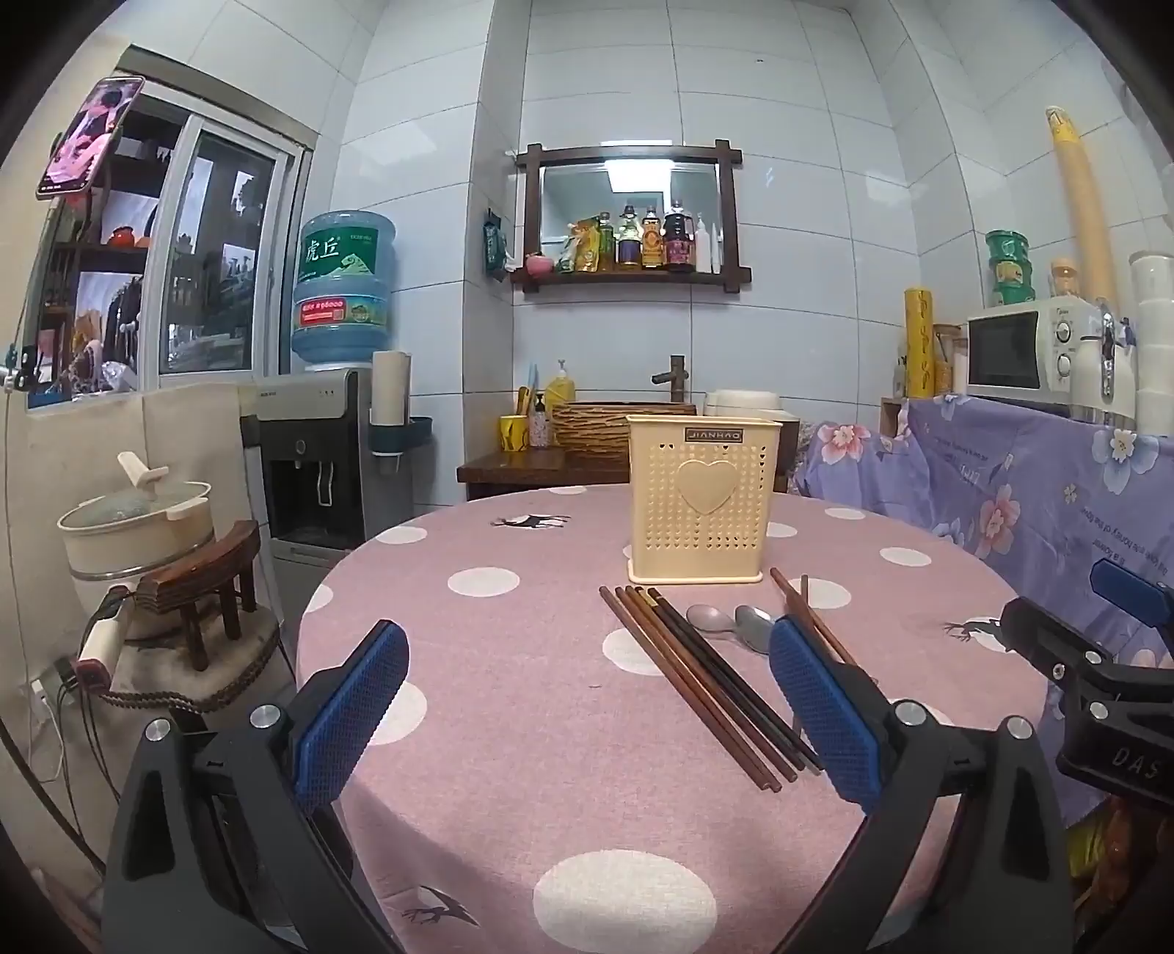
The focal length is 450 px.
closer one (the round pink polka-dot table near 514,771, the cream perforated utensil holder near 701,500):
The round pink polka-dot table.
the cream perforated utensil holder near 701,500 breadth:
12.9 cm.
